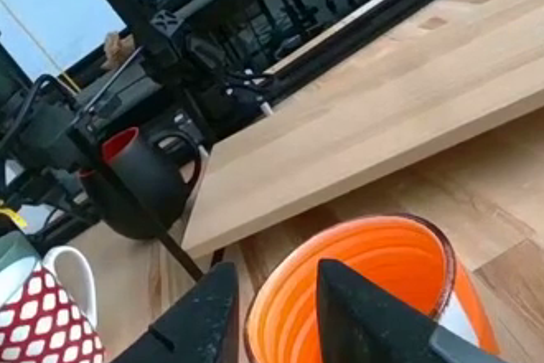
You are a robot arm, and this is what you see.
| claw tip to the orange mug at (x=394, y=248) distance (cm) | 13.4 |
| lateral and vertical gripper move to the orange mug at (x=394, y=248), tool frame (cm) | 6.0 to the right, 4.7 down |
